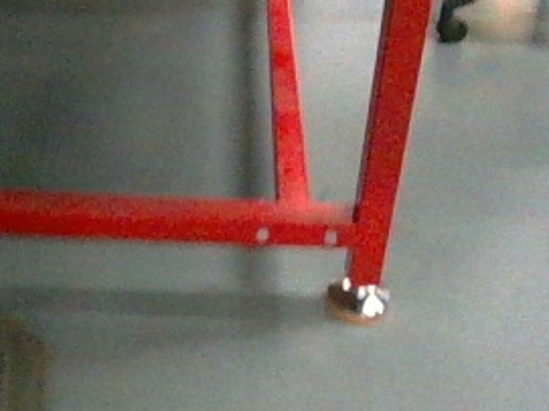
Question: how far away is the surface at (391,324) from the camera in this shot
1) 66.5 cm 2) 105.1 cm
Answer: 2)

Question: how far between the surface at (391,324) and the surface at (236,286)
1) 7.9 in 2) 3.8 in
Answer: 1)

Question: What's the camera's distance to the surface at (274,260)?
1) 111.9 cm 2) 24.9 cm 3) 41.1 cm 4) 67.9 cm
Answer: 1)

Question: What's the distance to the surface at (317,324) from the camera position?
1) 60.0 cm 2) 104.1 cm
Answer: 2)

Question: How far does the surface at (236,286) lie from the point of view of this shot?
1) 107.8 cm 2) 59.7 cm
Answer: 1)

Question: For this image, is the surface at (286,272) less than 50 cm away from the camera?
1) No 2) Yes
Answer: 1)

